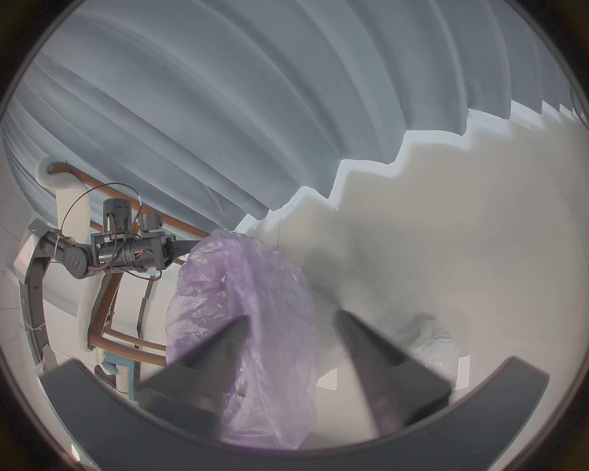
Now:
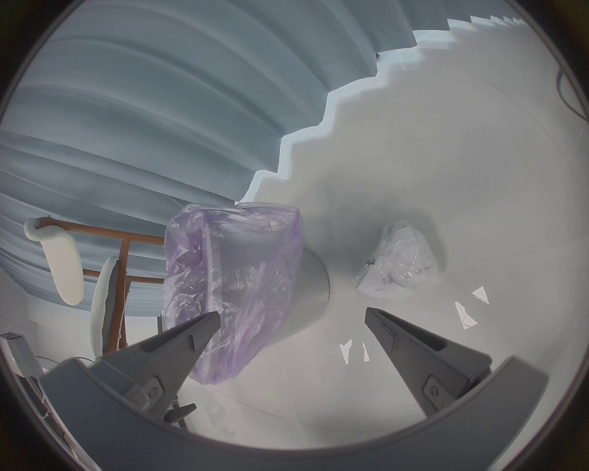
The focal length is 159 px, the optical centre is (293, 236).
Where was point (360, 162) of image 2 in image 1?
[424, 230]
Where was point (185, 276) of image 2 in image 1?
[199, 303]
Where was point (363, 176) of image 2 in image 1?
[423, 248]
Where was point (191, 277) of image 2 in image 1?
[206, 308]
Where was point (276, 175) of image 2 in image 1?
[324, 200]
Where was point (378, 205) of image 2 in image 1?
[427, 288]
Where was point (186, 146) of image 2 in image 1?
[236, 136]
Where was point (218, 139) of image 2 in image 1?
[277, 144]
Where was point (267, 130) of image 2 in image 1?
[329, 147]
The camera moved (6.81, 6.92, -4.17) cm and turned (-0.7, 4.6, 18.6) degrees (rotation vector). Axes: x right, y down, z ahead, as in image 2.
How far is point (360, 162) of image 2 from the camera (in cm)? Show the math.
In image 1: (424, 230)
Lens distortion: too large to triangulate
Depth ≈ 31.1 cm
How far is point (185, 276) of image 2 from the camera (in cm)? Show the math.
In image 1: (199, 303)
Lens distortion: too large to triangulate
Depth ≈ 23.8 cm
